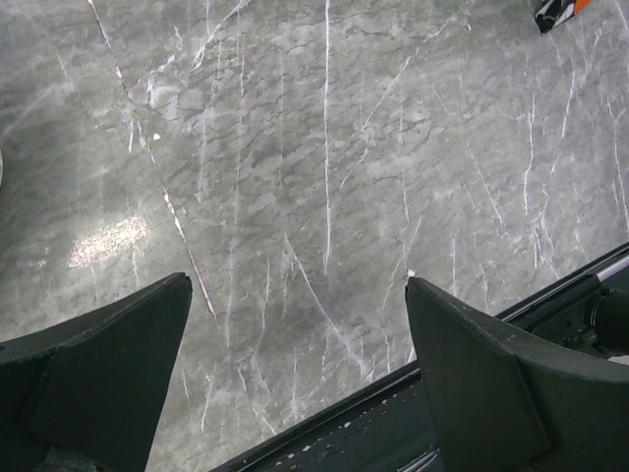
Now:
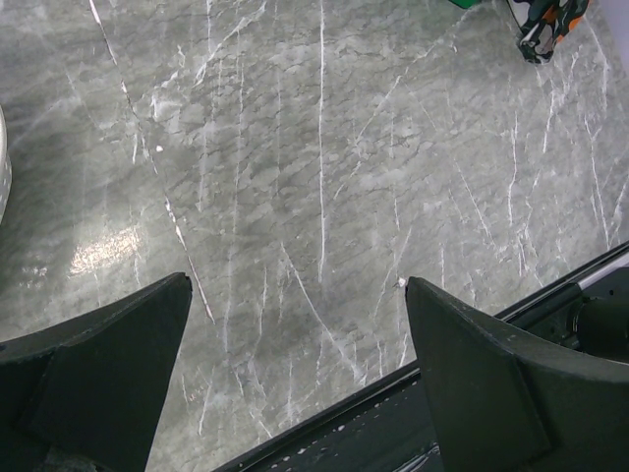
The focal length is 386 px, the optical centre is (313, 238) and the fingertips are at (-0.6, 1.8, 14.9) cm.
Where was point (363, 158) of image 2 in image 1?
[370, 145]
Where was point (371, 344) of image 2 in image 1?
[378, 339]
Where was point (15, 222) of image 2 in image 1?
[8, 215]
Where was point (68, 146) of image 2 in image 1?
[61, 134]
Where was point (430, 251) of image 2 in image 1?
[441, 242]
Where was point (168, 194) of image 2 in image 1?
[166, 184]
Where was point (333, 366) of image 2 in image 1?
[339, 361]
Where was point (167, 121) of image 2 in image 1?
[164, 107]
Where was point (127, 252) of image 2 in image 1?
[124, 245]
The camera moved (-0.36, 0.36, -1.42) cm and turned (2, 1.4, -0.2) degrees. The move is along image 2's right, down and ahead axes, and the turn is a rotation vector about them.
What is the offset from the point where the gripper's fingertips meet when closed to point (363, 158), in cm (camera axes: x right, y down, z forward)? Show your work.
Same point in image 1: (370, 145)
Lens distortion: small
With the camera's turn undone = (370, 145) rotated by (-2, -1.4, 0.2) degrees = (360, 160)
Shift in x = 360 - 363 = -3 px, too small to triangulate
Depth ≈ 36.8 cm
Right of the camera = (x - centre x) · depth / focal length = (363 - 313) · 36.8 / 386 = 4.8 cm
Down from the camera = (y - centre y) · depth / focal length = (158 - 238) · 36.8 / 386 = -7.6 cm
From the fingertips = (right, down, depth) - fingertips = (4.8, -7.6, 36.8) - (-0.6, 1.8, 14.9) = (5.4, -9.4, 21.9) cm
If I closed now, would that point be between the fingertips? no
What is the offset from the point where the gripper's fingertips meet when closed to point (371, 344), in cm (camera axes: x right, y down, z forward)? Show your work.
Same point in image 1: (378, 339)
Lens distortion: small
With the camera's turn undone = (378, 339) rotated by (-2, -1.4, 0.2) degrees = (369, 353)
Shift in y = 353 - 344 = 9 px, too small to triangulate
Depth ≈ 35.0 cm
Right of the camera = (x - centre x) · depth / focal length = (371 - 313) · 35.0 / 386 = 5.3 cm
Down from the camera = (y - centre y) · depth / focal length = (344 - 238) · 35.0 / 386 = 9.6 cm
From the fingertips = (right, down, depth) - fingertips = (5.3, 9.6, 35.0) - (-0.6, 1.8, 14.9) = (5.9, 7.8, 20.1) cm
If I closed now, would that point be between the fingertips? no
